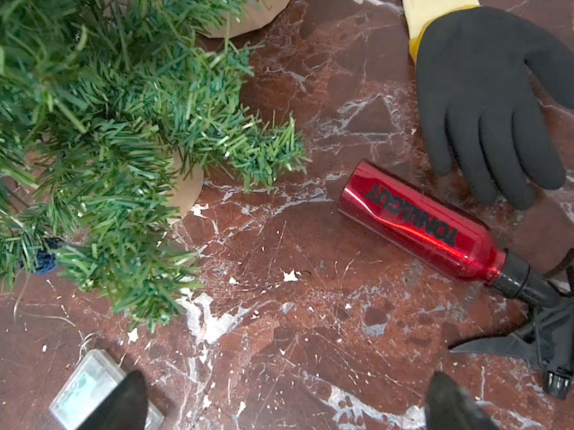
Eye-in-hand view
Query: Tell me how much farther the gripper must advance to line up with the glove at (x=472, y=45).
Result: 282 mm
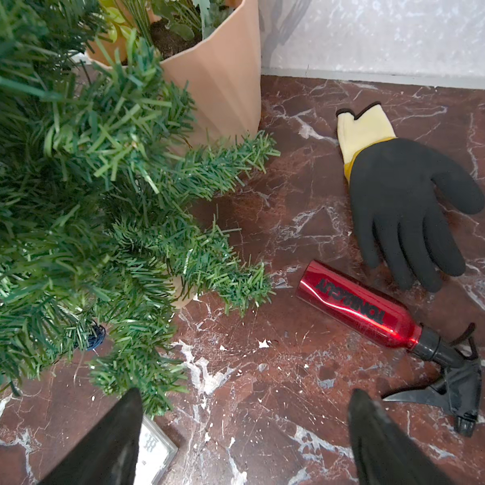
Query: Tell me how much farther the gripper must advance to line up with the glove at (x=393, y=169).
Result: 271 mm
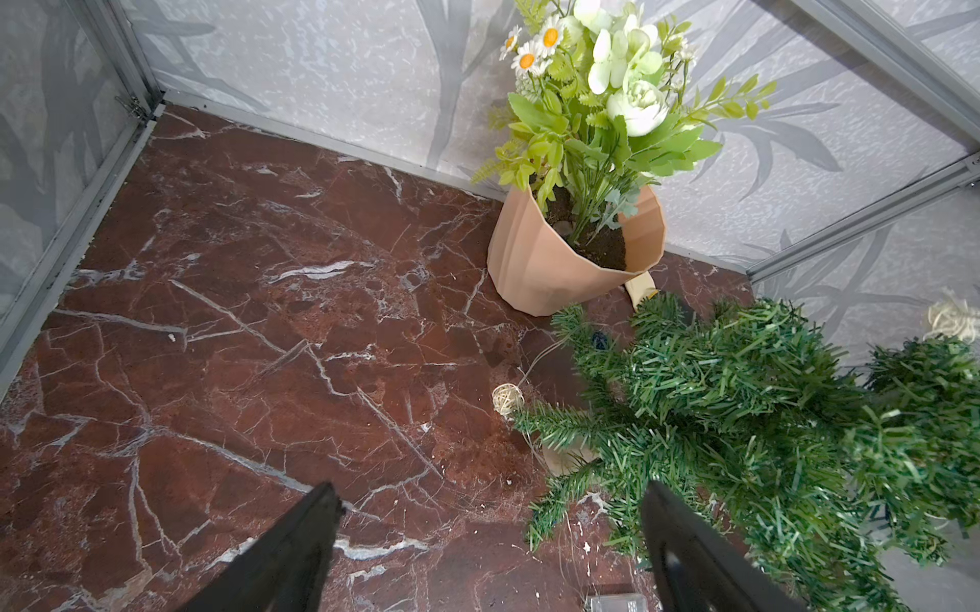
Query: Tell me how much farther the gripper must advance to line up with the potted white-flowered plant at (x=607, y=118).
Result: 254 mm
